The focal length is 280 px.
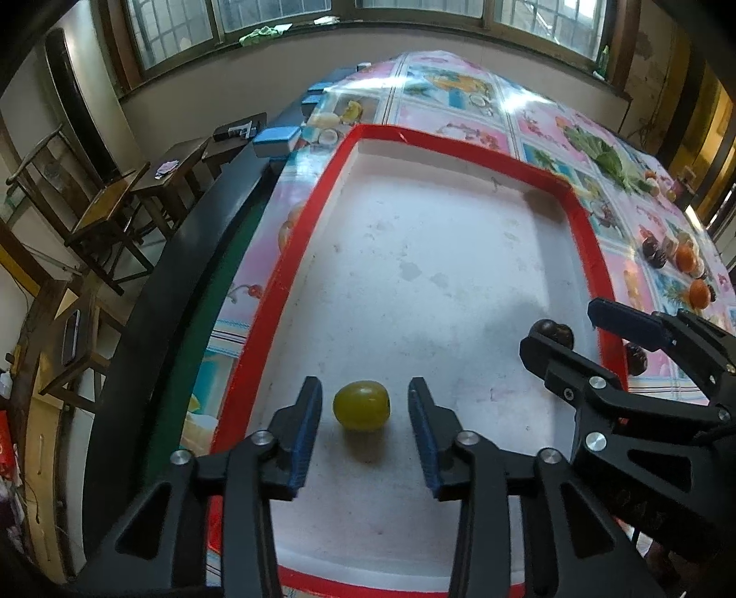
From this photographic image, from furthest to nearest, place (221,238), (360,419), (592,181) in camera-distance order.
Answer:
(592,181), (221,238), (360,419)

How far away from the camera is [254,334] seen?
0.119m

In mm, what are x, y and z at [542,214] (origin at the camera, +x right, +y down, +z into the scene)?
(150, -82, 196)

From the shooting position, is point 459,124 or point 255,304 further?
point 459,124

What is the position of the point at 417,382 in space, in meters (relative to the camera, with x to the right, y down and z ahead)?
(0.021, 0.029, 0.112)

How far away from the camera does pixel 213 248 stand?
18.8cm

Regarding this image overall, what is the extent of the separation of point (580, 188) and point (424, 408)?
0.310 metres

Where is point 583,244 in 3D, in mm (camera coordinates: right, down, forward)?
(170, -52, 168)

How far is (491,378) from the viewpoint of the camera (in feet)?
0.442

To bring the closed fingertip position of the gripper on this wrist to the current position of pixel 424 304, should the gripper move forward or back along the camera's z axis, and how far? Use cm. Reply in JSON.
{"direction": "forward", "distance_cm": 2.4}

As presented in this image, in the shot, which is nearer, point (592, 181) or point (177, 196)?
point (592, 181)

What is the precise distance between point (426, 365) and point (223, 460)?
10.2cm

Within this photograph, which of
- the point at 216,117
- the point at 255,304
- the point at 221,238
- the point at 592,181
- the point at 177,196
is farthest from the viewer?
the point at 216,117

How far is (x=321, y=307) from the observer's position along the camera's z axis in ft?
0.502

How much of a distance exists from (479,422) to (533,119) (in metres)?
0.381

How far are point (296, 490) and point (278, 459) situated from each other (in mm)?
11

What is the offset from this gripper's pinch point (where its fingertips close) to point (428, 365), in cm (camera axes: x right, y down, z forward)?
(3.2, -0.7, 0.8)

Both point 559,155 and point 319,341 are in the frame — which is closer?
point 319,341

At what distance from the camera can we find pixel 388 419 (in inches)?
4.98

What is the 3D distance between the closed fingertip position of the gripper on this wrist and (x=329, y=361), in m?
0.022

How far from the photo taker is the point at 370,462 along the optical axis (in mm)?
117

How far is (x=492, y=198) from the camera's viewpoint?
0.200 m

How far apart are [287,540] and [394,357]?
0.108m

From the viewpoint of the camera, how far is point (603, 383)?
0.234 feet

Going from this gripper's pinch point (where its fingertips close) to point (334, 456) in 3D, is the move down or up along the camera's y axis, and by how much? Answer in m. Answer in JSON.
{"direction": "down", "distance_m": 0.032}

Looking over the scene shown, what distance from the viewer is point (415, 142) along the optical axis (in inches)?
7.77

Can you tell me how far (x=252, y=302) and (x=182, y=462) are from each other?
0.115 meters
